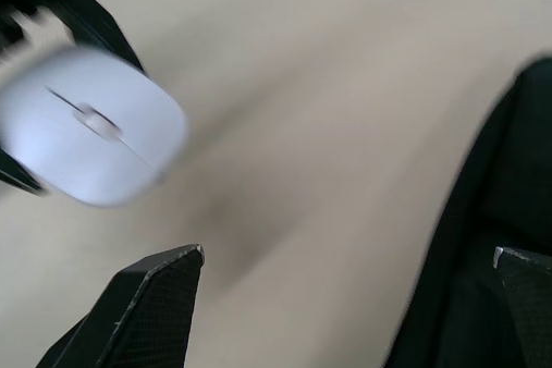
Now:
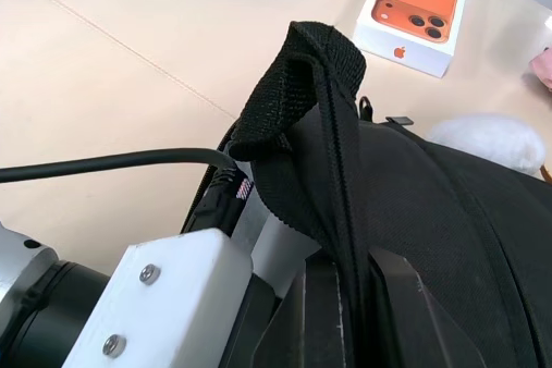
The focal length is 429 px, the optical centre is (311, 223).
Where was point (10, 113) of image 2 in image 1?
[267, 60]
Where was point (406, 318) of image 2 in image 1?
on the gripper
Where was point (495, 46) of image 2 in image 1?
out of view
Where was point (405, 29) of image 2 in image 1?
out of view
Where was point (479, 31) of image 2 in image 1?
out of view
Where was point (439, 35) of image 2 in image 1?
out of view
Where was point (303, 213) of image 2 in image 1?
on the gripper
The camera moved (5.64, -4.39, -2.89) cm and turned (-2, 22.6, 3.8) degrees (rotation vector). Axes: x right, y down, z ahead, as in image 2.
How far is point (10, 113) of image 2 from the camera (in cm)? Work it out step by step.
Match in image 1: (267, 60)
Lens distortion: too large to triangulate
Estimated depth ≈ 29.1 cm
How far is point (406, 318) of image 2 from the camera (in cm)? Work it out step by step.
Match in image 1: it moves with the camera, so can't triangulate
Estimated depth ≈ 6.5 cm
